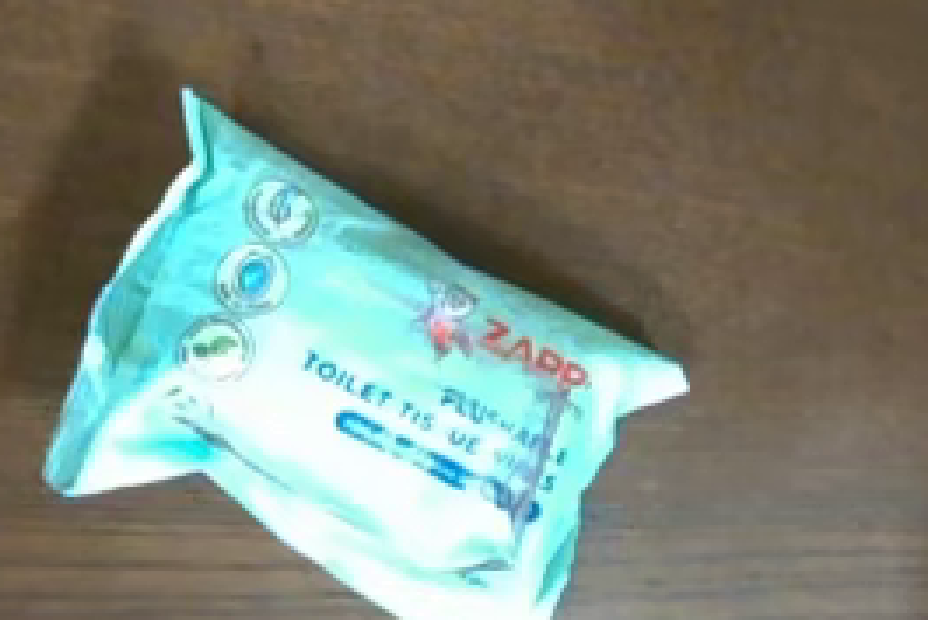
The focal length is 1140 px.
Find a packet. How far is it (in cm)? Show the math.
Pixel: (390, 397)
Edges: (109, 282), (575, 524)
Apparent size = √((575 − 109)² + (524 − 282)²) = 525 px
True size ≈ 10.6 cm
Depth = focal length × true size / apparent size = 1140 × 10.6 / 525 = 23.0 cm
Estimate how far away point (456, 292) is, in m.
0.231
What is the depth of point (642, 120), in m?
0.261
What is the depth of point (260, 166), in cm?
22.5
